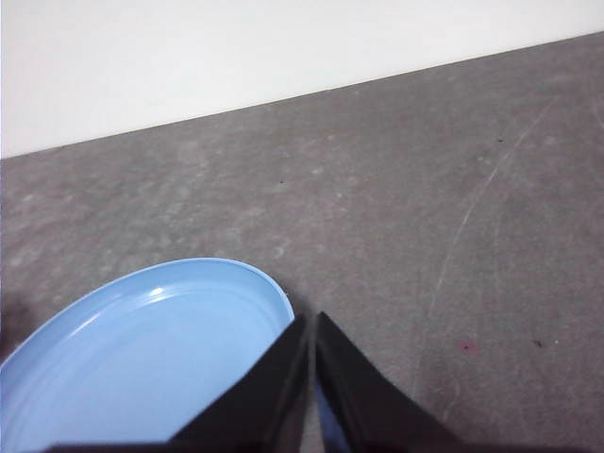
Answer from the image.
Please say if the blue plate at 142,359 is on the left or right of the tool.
left
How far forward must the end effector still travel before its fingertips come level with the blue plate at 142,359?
roughly 132 mm
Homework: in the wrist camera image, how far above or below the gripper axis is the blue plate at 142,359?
down: 116 mm
